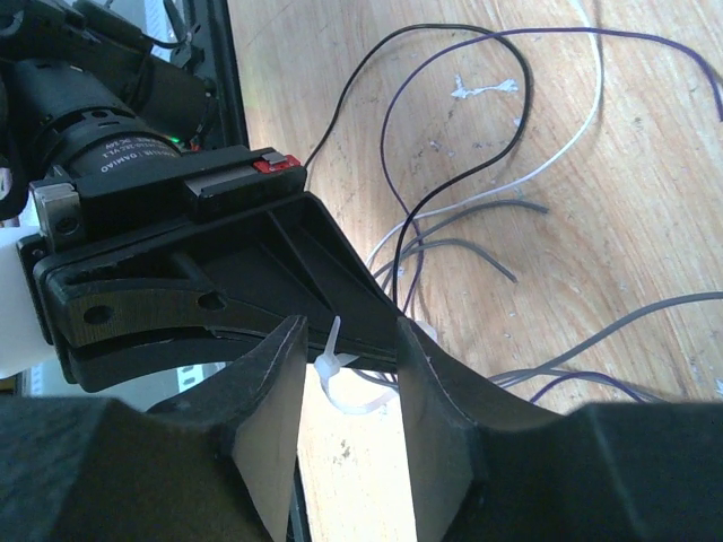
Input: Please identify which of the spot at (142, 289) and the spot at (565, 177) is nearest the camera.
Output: the spot at (142, 289)
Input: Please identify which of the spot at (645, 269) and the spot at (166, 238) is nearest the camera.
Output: the spot at (166, 238)
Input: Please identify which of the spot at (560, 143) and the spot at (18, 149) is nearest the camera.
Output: the spot at (18, 149)
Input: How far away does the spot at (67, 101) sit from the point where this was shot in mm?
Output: around 180 millimetres
